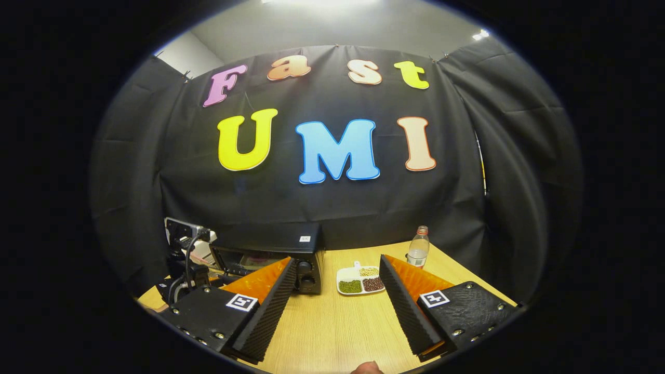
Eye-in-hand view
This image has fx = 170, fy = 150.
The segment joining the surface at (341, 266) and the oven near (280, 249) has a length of 28.9 cm.
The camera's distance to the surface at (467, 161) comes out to 67.3 cm.
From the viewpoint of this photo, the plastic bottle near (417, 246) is 38.7 cm away.
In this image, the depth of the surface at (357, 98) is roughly 63.6 cm.
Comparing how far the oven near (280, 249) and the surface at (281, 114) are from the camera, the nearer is the oven near (280, 249).
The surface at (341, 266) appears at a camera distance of 56.8 cm.
